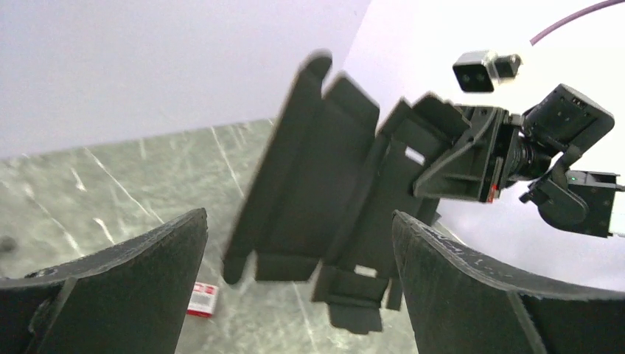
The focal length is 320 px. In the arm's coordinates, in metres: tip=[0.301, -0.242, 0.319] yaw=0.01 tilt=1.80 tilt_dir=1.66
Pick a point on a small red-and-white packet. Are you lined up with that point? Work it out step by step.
Small red-and-white packet: pixel (200, 309)
Where the gripper would land if it went straight down: below the image
Gap right in the image ≈ -0.034 m
Gap up in the image ≈ 0.105 m
Image right, in the arm's axes = (cos(yaw), sin(yaw)) = (cos(0.01), sin(0.01)) = (1.000, 0.010)
Image up, in the arm's axes = (-sin(yaw), cos(yaw)) = (-0.010, 1.000)
Move = gap right × image right + gap up × image up = -0.034 × (1.000, 0.010) + 0.105 × (-0.010, 1.000) = (-0.035, 0.105) m
Target = tip + move = (0.301, -0.242) + (-0.035, 0.105) = (0.266, -0.137) m
Length of the move = √((-0.035)² + 0.105²) = 0.111 m
Lined up (within 0.02 m)? 0.111 ≥ 0.02, so no
